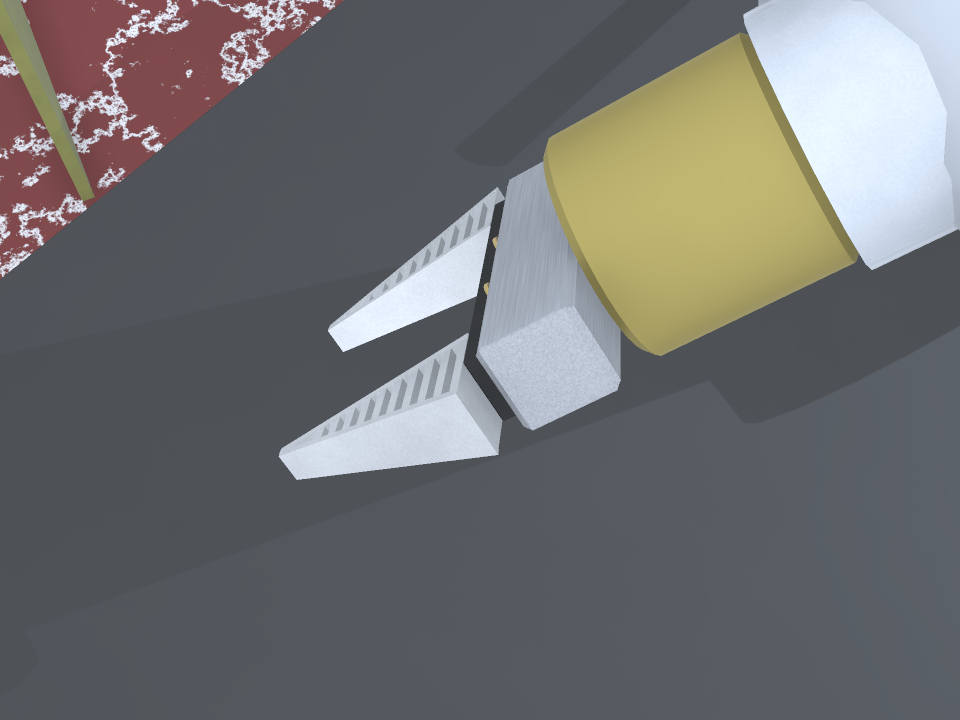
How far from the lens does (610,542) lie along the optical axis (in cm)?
76.0

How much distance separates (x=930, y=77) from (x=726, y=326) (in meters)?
0.463

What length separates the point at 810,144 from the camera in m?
0.366

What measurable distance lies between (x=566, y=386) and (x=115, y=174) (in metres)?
1.304

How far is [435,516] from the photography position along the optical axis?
30.17 inches

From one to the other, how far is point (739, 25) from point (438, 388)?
0.597m

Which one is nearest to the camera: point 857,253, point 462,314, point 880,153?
point 880,153

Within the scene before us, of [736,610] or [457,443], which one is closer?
[457,443]

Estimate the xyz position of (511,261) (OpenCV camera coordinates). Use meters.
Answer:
(0.009, -0.029, 0.416)

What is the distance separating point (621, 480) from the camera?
2.543 feet

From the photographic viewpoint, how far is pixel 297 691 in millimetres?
727

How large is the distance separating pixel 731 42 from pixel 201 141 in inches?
21.03

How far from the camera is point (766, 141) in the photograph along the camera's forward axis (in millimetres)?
372

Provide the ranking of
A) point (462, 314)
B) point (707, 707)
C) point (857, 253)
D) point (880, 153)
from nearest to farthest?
point (880, 153) → point (857, 253) → point (707, 707) → point (462, 314)

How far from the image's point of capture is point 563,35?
0.901m

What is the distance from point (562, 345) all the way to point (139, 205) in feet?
1.756

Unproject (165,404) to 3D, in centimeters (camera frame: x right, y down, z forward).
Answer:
(-17.8, 2.5, 79.4)

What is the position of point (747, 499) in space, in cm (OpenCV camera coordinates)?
(14.7, 7.6, 77.1)

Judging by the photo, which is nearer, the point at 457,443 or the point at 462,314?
the point at 457,443

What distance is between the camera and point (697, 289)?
1.282 ft

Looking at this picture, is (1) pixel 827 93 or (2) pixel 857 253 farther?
(2) pixel 857 253

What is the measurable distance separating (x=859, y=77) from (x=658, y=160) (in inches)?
2.23

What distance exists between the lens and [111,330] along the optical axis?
2.667ft
